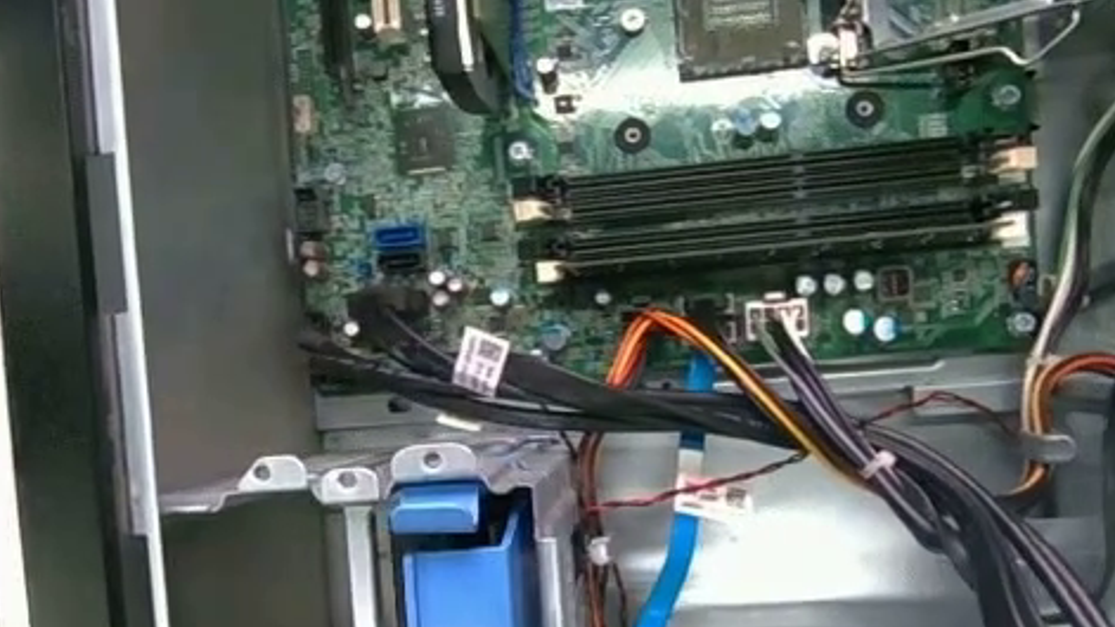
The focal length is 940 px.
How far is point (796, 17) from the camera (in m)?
0.303
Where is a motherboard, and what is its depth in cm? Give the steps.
Position in the image: (619, 67)
Opposite edges: (293, 101), (1034, 91)
Apparent size = sqrt((1034 - 293)**2 + (101 - 91)**2) = 741 px
Real size ~ 24.4 cm
Depth = focal length * real size / apparent size = 940 * 24.4 / 741 = 31.0 cm
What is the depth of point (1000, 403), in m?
0.303
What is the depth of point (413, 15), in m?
0.325
